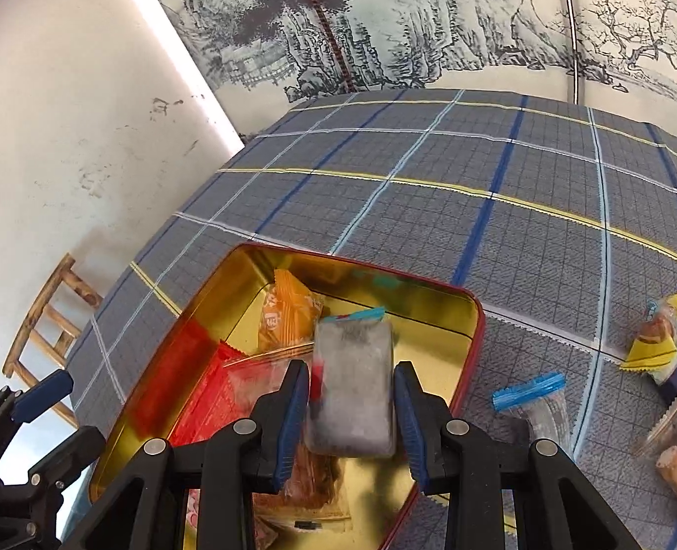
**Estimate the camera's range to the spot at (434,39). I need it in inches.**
Maybe 17.3 inches.

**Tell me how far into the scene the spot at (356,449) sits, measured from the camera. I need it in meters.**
The spot at (356,449) sits about 0.106 meters away.

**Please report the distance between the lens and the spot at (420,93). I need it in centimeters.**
The camera is 43.0 centimeters from the spot at (420,93).

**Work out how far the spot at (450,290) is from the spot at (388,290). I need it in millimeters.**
Roughly 40 millimeters.

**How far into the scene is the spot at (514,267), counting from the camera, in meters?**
About 0.182 meters.

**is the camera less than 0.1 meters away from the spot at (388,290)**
No

